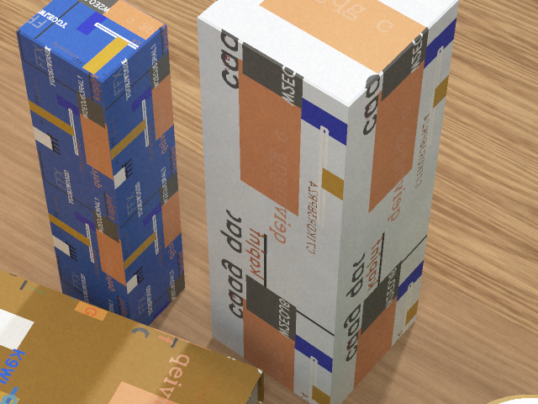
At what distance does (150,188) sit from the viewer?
68.3 centimetres

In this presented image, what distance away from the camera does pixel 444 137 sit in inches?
74.89

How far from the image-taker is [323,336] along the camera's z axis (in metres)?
0.677

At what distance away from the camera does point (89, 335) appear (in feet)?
2.361

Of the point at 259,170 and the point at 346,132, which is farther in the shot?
the point at 259,170

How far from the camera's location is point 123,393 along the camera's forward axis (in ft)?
2.299

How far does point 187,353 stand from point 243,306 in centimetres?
3.3

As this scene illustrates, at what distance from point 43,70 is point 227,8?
0.089 m

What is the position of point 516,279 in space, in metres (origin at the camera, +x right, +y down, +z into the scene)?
(0.278, 0.086, 1.775)

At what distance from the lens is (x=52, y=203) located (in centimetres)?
70.5

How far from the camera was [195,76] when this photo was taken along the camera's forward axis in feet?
6.439

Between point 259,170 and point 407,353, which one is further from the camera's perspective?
point 407,353

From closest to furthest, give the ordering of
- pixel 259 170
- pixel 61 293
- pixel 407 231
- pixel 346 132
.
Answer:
pixel 346 132, pixel 259 170, pixel 407 231, pixel 61 293

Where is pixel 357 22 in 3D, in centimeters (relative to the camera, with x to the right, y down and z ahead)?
(3.3, -6.6, 57.9)

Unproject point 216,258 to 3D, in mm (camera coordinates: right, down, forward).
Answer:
(-23, 25, 696)

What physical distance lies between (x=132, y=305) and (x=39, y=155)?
0.090 m

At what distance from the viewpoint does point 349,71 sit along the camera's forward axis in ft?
1.850

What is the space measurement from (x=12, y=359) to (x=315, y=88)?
0.229m

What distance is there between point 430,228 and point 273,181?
47.71 inches

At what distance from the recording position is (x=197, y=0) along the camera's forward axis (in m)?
2.044

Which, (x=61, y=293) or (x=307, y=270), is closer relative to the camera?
(x=307, y=270)

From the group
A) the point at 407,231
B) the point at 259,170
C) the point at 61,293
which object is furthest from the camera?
the point at 61,293
